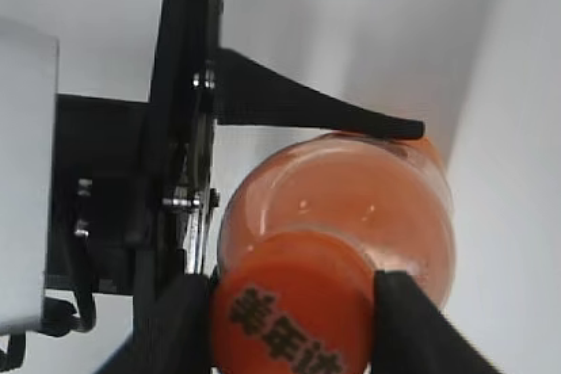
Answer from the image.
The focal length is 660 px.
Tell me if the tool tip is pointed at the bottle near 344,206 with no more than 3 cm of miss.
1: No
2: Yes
2

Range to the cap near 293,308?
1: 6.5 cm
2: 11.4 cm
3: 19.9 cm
2

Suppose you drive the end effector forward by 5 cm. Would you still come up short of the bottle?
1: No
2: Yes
1

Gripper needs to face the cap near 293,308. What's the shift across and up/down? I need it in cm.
left by 0.0 cm, up by 0.7 cm

